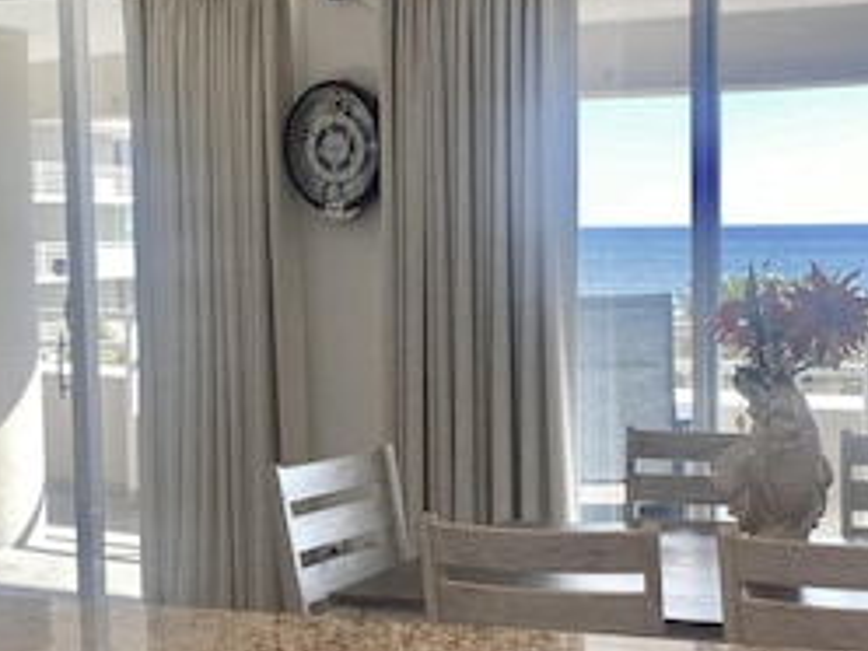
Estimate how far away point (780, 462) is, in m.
3.307
